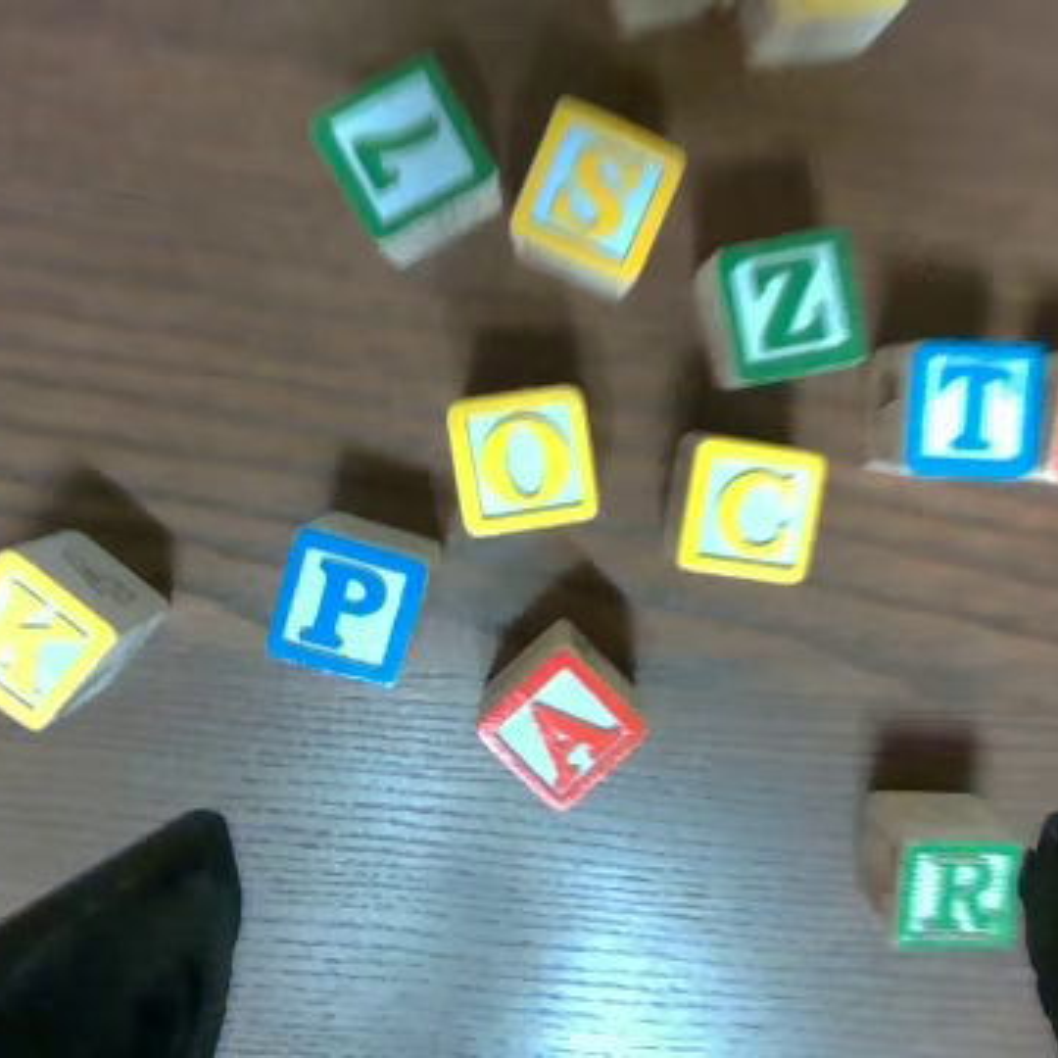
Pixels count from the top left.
Input: With pixel x growing to the right, is the x of the yellow-faced cube at (606, 171) minus the x of the block at (51, 618) negative or positive?
Output: Positive.
Input: Moving the center of a region of interest from the yellow-faced cube at (606, 171) over to the block at (51, 618), is the horizontal move to the right or left?
Output: Left.
